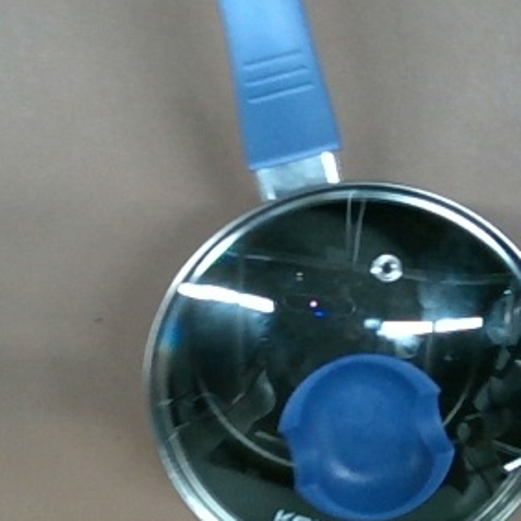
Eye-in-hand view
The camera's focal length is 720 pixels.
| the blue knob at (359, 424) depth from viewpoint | 25.1 centimeters. |
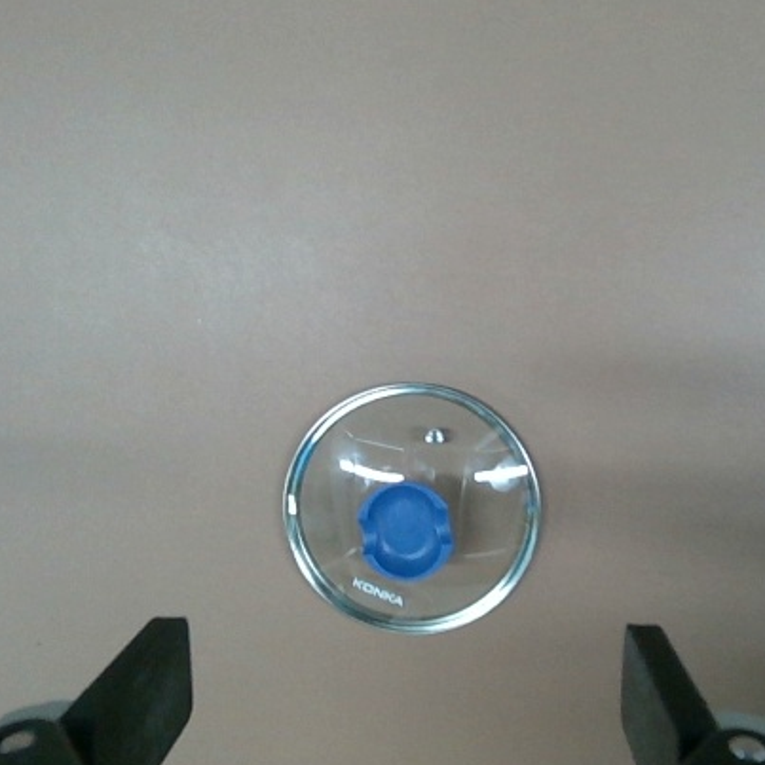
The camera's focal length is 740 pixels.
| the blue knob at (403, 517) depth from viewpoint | 45.0 centimeters. |
